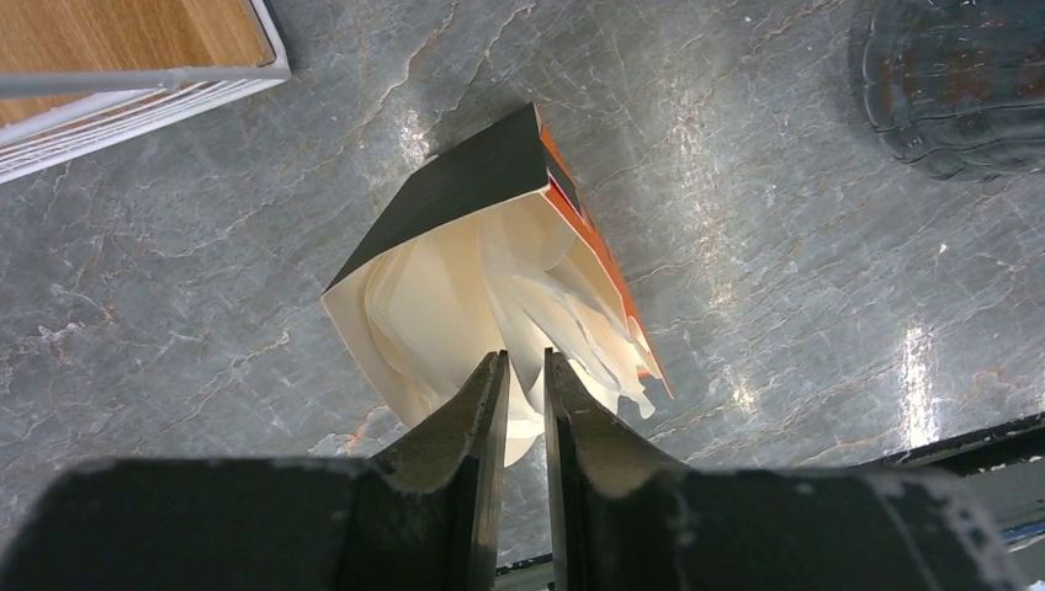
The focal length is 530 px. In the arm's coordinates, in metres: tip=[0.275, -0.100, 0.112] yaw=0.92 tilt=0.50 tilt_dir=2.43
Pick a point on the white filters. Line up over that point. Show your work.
White filters: at (450, 302)
Spot straight below the gripper: (524, 361)
Gap right in the image ≈ -0.019 m
Gap up in the image ≈ 0.020 m
Image right, in the arm's axes = (cos(yaw), sin(yaw)) = (cos(0.92), sin(0.92)) = (0.606, 0.796)
Image up, in the arm's axes = (-sin(yaw), cos(yaw)) = (-0.796, 0.606)
Move = gap right × image right + gap up × image up = -0.019 × (0.606, 0.796) + 0.020 × (-0.796, 0.606) = (-0.027, -0.003) m
Target = tip + move = (0.275, -0.100) + (-0.027, -0.003) = (0.248, -0.103) m
Length of the move = √((-0.027)² + (-0.003)²) = 0.027 m
Lined up already (within 0.02 m)? 0.027 ≥ 0.02, so no
